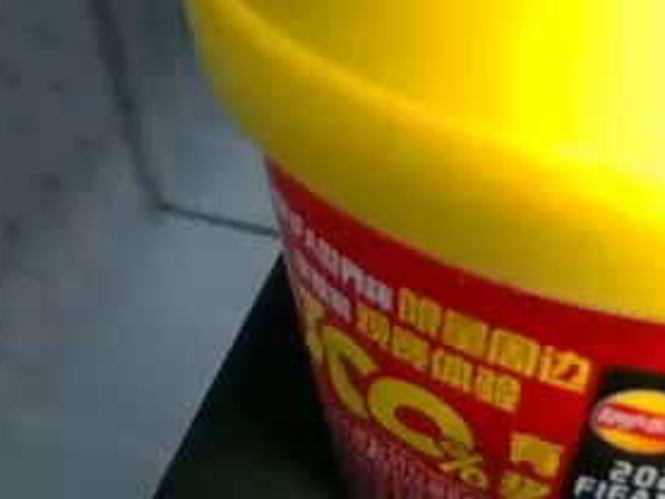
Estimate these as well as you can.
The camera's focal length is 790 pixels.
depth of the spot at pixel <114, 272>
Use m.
0.372
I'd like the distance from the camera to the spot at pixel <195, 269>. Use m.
0.368
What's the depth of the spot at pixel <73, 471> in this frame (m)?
0.305
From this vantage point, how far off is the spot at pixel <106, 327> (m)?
0.350
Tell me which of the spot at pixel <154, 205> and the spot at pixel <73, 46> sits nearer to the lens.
spot at pixel <73, 46>
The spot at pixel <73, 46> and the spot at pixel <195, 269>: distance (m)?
0.109
